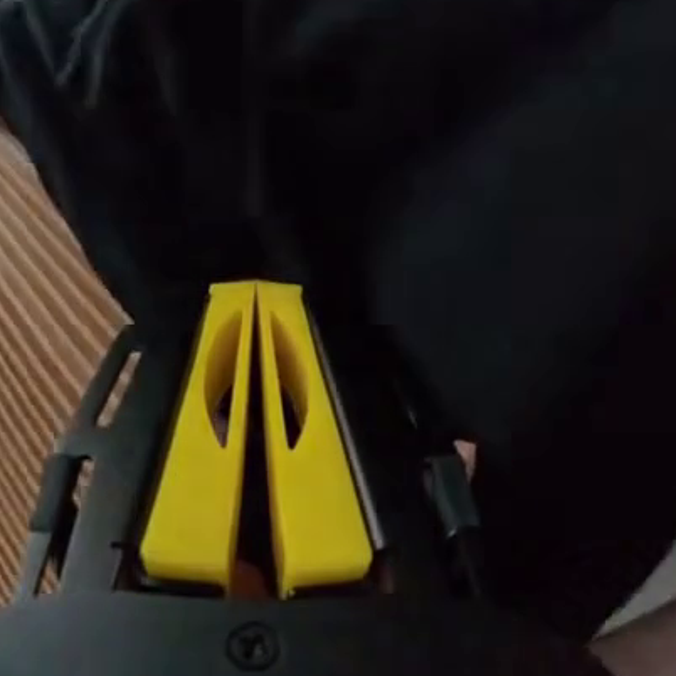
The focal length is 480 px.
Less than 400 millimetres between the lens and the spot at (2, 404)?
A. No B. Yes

B

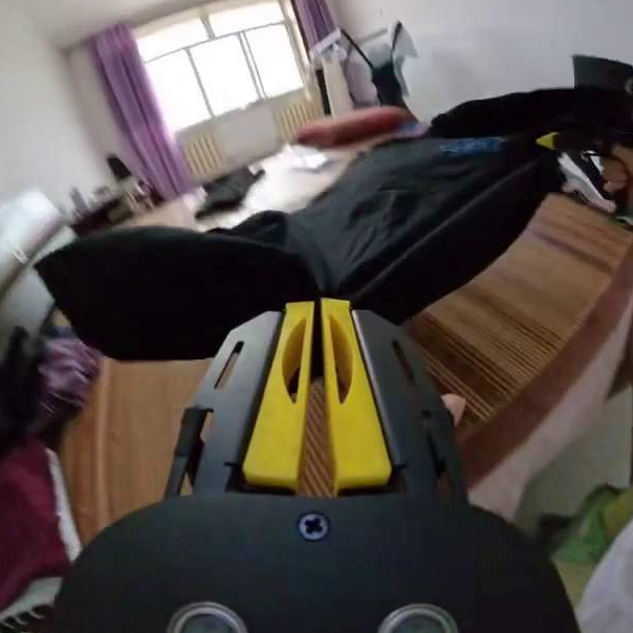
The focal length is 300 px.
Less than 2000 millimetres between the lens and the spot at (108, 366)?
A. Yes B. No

A

